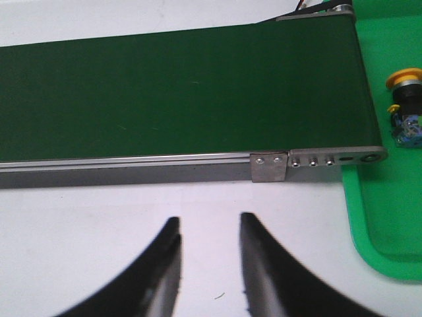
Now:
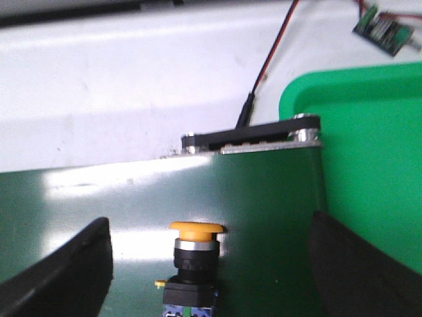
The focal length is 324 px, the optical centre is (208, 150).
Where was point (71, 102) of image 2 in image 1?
[151, 25]
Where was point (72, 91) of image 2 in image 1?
[151, 18]
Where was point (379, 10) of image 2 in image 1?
out of view
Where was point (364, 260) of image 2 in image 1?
on the gripper
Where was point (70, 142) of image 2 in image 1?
hidden
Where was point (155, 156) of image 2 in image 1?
hidden
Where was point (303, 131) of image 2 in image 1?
[340, 5]
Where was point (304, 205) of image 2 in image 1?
[342, 51]
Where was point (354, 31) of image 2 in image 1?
out of view
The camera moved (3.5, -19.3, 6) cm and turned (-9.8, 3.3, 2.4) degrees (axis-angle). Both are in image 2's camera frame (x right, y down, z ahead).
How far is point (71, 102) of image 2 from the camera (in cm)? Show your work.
Same point in image 1: (151, 25)
Lens distortion: small
Without the rotation = (151, 25) rotated by (9.8, -3.3, -2.4) degrees = (119, -43)
Parallax in y = -43 - 102 = -145 px
Pixels from centre = -43 - 150 = -193 px
Depth = (focal length · move down - pixels from centre · move ahead) / parallax = (324 · (-19.3) - (-193) · 6) / (-145) = (-6253.2 - (-1158)) / (-145) = -5095.2 / (-145) = 35.1 cm
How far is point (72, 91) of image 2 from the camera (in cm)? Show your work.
Same point in image 1: (151, 18)
Lens distortion: small
Without the rotation = (151, 18) rotated by (9.8, -3.3, -2.4) degrees = (118, -51)
Parallax in y = -51 - 91 = -142 px
Pixels from centre = -51 - 150 = -201 px
Depth = (focal length · move down - pixels from centre · move ahead) / parallax = (324 · (-19.3) - (-201) · 6) / (-142) = (-6253.2 - (-1206)) / (-142) = -5047.2 / (-142) = 35.5 cm
